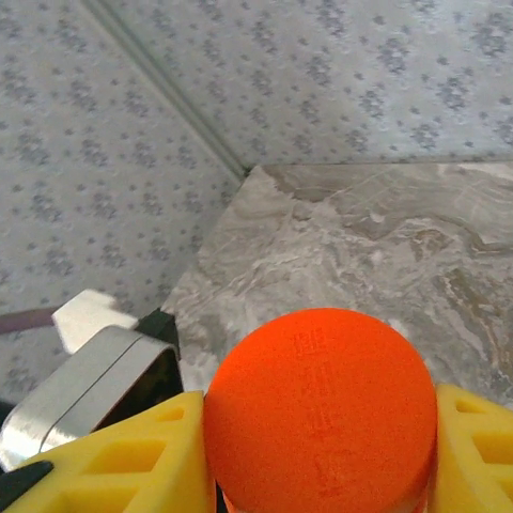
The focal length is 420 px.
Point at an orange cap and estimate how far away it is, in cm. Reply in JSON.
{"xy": [322, 403], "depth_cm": 8.2}
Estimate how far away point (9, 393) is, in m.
0.623
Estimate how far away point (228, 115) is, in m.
0.768
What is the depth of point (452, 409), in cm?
8.0
